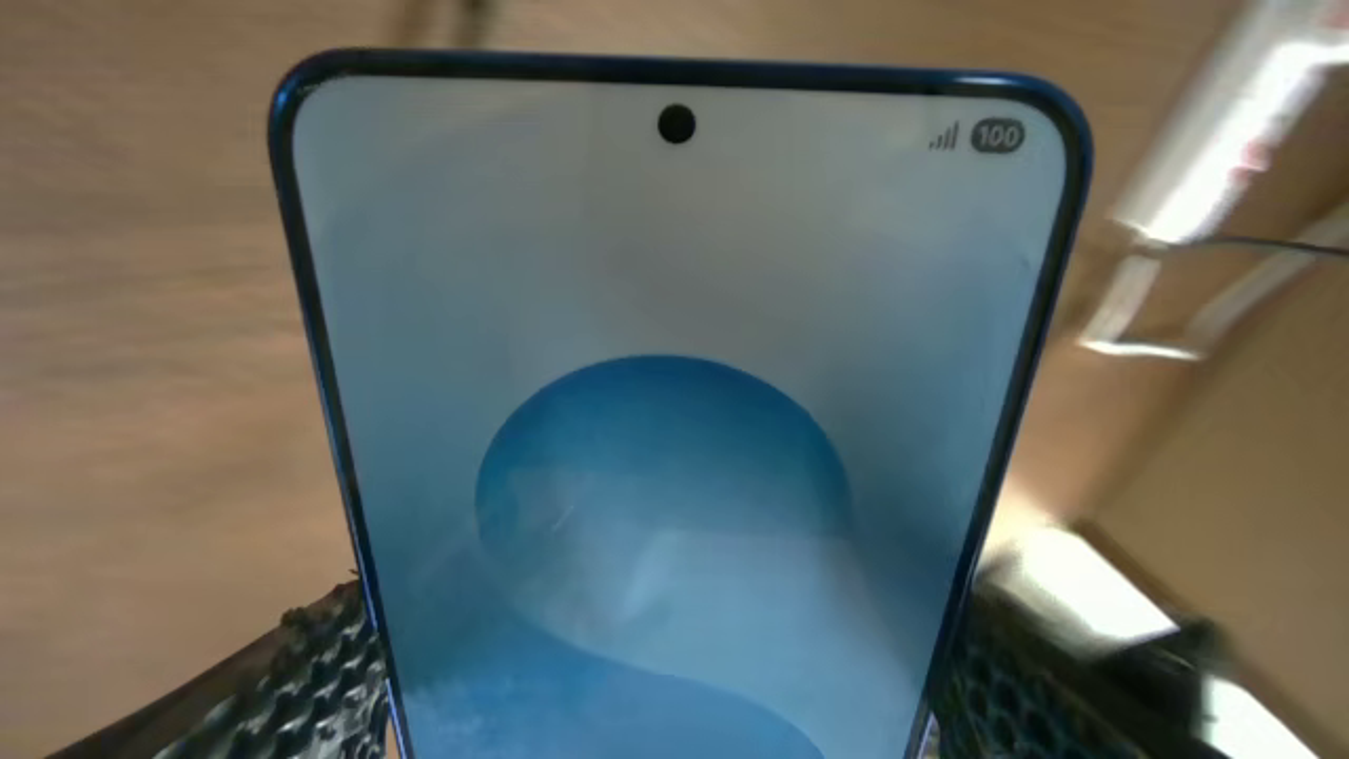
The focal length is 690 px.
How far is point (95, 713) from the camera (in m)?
0.239
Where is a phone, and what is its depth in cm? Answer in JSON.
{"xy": [677, 275], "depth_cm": 6.7}
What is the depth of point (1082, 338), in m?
0.469
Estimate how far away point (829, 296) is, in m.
0.067
